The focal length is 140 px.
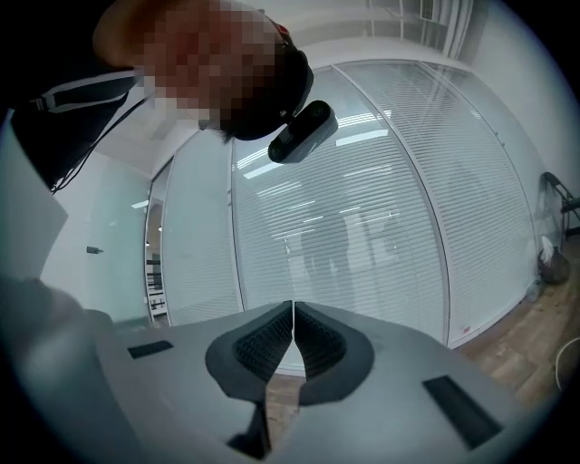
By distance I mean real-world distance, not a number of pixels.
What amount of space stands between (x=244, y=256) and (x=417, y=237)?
848 millimetres

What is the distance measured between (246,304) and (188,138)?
195.6 centimetres

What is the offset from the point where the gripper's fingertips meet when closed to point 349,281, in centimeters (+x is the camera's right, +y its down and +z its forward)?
(25.5, 16.0, 43.9)

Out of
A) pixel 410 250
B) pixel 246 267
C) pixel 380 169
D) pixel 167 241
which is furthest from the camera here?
pixel 167 241

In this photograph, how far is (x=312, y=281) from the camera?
0.59 meters

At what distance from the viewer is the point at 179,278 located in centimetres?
89.7

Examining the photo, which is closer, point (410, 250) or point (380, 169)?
point (410, 250)

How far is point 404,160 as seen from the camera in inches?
20.29

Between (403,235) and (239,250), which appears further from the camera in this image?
(239,250)

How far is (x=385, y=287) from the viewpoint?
19.31 inches

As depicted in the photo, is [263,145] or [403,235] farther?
[263,145]

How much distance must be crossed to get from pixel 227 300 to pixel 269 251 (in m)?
0.41

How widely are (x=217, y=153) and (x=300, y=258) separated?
3.451 feet

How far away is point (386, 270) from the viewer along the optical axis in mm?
500

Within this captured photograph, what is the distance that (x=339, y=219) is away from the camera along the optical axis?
0.59 metres

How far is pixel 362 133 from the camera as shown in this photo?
1.979 ft

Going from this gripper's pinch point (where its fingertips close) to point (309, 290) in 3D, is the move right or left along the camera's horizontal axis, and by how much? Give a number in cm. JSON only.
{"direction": "right", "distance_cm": 8.8}

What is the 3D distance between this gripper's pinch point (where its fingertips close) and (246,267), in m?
0.66

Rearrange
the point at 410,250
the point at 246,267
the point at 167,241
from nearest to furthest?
the point at 410,250, the point at 246,267, the point at 167,241

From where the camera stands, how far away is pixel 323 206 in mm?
625

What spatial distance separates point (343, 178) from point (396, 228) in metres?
0.33

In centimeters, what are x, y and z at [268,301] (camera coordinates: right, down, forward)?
(-11.6, 35.1, 64.5)

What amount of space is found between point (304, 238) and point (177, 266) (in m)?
1.08

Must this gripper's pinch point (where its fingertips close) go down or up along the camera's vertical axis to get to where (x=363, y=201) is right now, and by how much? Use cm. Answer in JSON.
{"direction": "up", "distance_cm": 19.1}

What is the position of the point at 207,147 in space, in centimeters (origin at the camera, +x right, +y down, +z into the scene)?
(-77.4, -78.6, 103.1)

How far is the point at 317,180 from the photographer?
2.138 feet

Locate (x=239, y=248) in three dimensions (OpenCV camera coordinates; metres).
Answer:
(-0.292, 0.094, 0.738)
